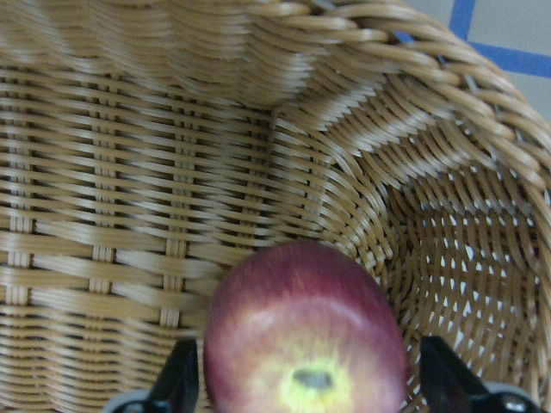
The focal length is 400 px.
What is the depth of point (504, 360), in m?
0.167
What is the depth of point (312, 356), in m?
0.137
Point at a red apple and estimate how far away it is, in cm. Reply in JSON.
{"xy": [303, 337], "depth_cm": 13.6}
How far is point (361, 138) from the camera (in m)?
0.168
